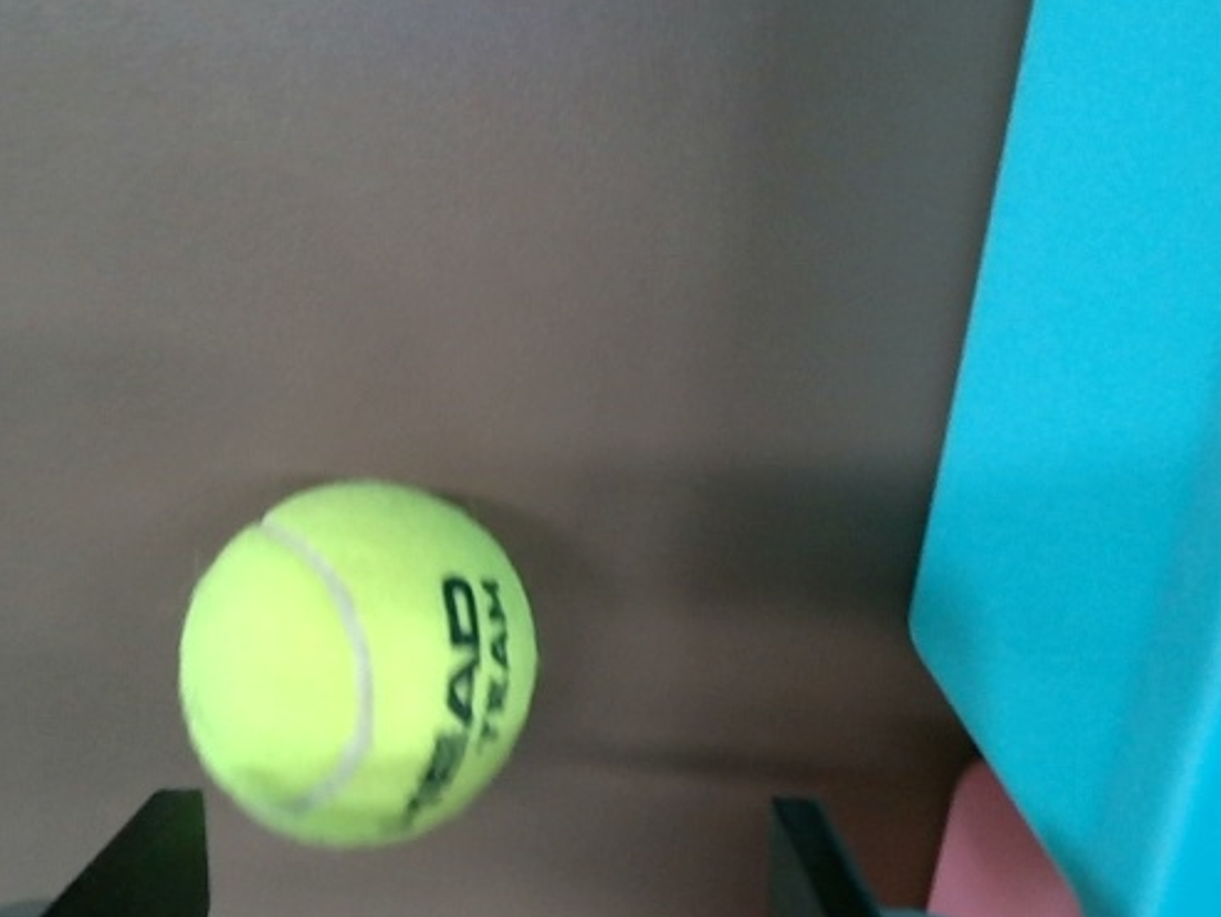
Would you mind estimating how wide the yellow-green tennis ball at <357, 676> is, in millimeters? ~62 millimeters.
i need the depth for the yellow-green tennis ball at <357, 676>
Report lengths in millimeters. ~153 millimeters.
